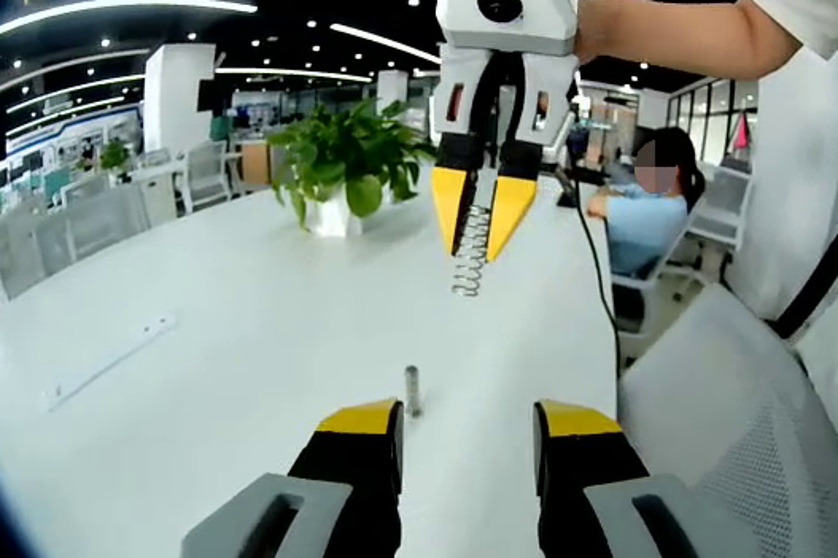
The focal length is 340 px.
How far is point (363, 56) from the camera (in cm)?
533.9
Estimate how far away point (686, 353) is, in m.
0.268
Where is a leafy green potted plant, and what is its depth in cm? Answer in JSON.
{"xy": [342, 156], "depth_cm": 59.6}
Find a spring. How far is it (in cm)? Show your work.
Location: (469, 264)
Edge pixels: (466, 296), (478, 206)
Size in the image = sqrt((478 - 466)^2 + (296 - 206)^2) = 91 px
True size ≈ 5.3 cm
Distance = focal length * true size / size in the image = 340 * 5.3 / 91 = 19.8 cm
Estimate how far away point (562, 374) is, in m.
0.365
